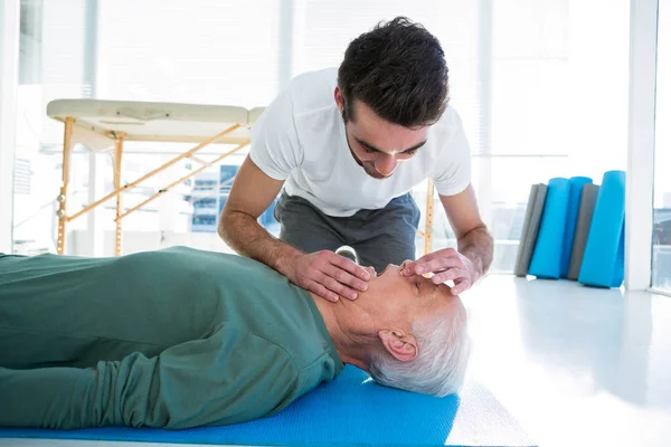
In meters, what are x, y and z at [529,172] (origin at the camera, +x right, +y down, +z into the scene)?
(1.91, -0.50, 5.44)

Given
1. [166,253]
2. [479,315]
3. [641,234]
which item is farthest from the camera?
[641,234]

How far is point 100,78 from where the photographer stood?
17.1 feet

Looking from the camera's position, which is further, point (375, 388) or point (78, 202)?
point (78, 202)

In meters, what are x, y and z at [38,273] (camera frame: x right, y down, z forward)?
(-0.70, 0.12, 1.31)

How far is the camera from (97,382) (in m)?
1.03

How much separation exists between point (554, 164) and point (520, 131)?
0.50 meters

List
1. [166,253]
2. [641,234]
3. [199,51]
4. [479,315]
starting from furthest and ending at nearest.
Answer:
[199,51]
[641,234]
[479,315]
[166,253]

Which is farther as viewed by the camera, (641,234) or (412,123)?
(641,234)

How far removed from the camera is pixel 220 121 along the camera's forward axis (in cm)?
335

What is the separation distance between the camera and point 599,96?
4926 mm

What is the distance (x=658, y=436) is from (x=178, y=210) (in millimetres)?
5407

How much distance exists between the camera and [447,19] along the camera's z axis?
529 cm

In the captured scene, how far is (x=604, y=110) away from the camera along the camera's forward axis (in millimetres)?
4852

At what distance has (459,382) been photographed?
1371 mm

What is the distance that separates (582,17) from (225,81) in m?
3.48

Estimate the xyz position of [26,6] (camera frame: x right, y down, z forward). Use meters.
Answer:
(-2.95, -2.08, 5.26)

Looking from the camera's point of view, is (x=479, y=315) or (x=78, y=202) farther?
(x=78, y=202)

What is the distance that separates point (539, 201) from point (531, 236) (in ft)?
1.05

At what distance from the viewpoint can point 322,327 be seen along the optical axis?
1.29 metres

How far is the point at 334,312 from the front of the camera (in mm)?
1340

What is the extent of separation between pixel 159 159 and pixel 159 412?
4763 mm

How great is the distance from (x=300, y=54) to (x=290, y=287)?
4334mm
